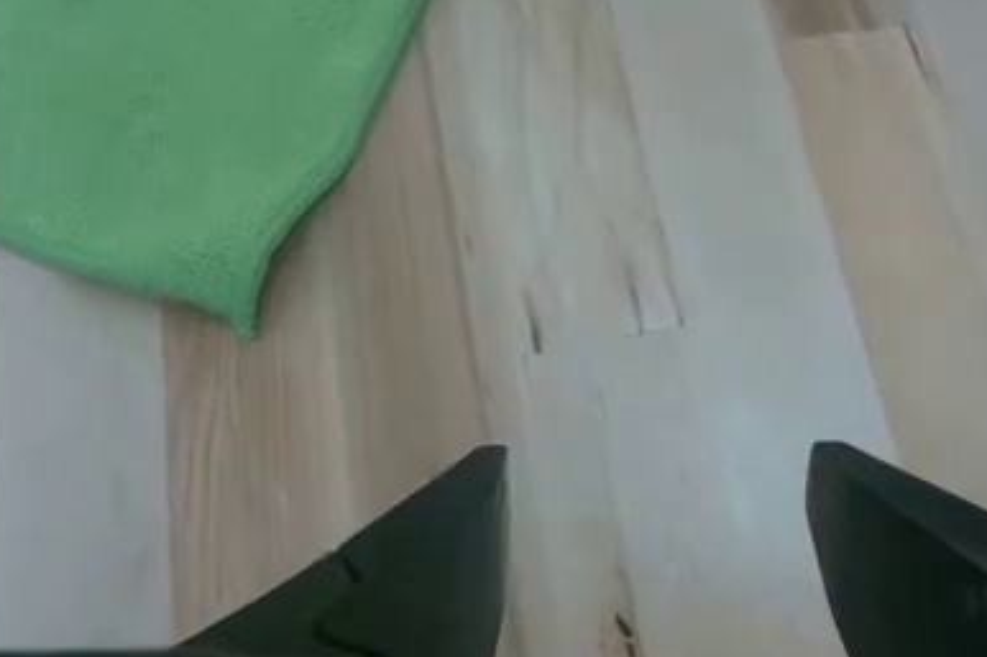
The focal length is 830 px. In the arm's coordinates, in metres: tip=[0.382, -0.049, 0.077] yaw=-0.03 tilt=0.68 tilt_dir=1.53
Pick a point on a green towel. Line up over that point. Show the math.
Green towel: pixel (80, 47)
Spot straight below the gripper: (622, 529)
Error right in the image ≈ -0.150 m
Error up in the image ≈ 0.130 m
Image right, in the arm's axes = (cos(yaw), sin(yaw)) = (cos(-0.03), sin(-0.03)) = (1.000, -0.030)
Image up, in the arm's axes = (-sin(yaw), cos(yaw)) = (0.030, 1.000)
Move = error right × image right + error up × image up = -0.150 × (1.000, -0.030) + 0.130 × (0.030, 1.000) = (-0.146, 0.135) m
New position = tip + move = (0.382, -0.049) + (-0.146, 0.135) = (0.236, 0.086) m
Length of the move = √((-0.146)² + 0.135²) = 0.199 m
Lined up before the move (within 0.02 m)? 0.199 ≥ 0.02, so no
